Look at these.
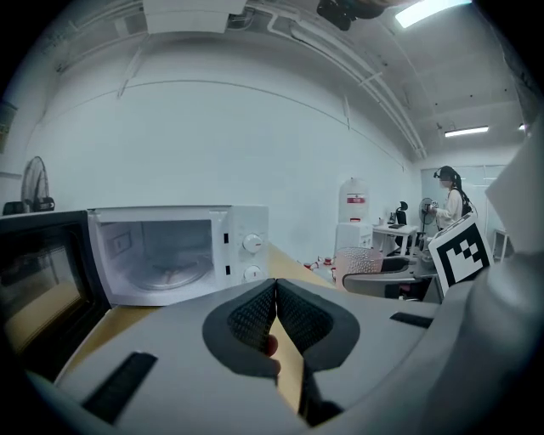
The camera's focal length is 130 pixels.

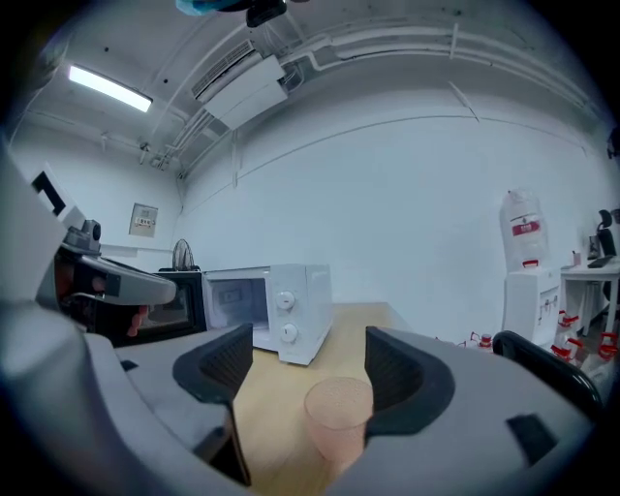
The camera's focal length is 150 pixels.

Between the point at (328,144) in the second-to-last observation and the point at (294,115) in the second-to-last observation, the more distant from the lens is the point at (328,144) in the second-to-last observation.
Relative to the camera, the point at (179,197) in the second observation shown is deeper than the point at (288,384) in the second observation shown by 1.86 m.
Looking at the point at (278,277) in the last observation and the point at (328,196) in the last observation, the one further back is the point at (328,196) in the last observation.
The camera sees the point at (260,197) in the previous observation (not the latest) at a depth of 1.01 m.
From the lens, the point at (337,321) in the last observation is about 0.61 m away.
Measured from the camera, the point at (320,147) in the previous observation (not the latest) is 1.22 m away.
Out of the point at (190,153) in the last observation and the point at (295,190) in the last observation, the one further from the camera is the point at (190,153) in the last observation.
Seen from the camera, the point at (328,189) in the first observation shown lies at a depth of 1.29 m.
